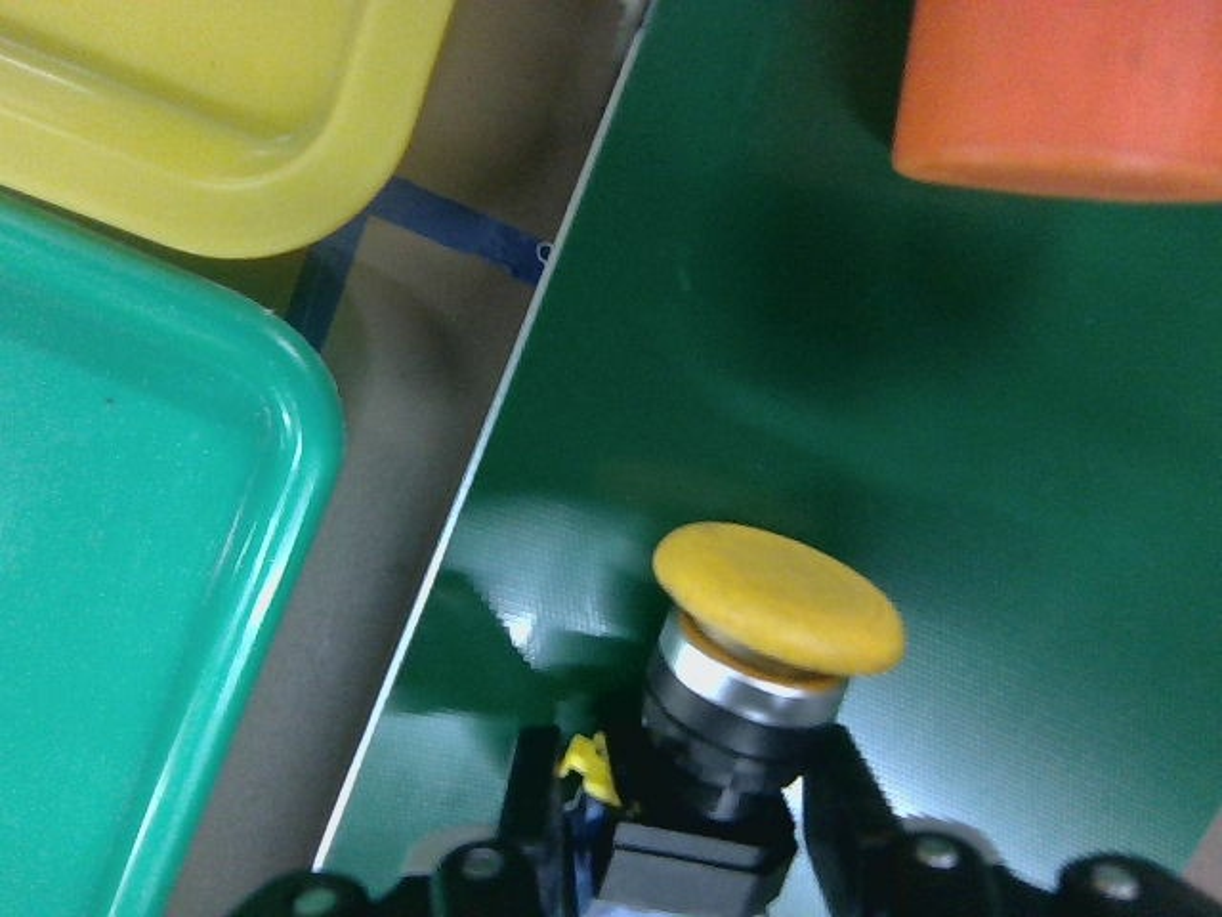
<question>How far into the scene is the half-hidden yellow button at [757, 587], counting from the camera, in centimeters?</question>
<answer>About 13.0 cm.</answer>
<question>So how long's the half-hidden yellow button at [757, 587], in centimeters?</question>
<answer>Approximately 3.9 cm.</answer>
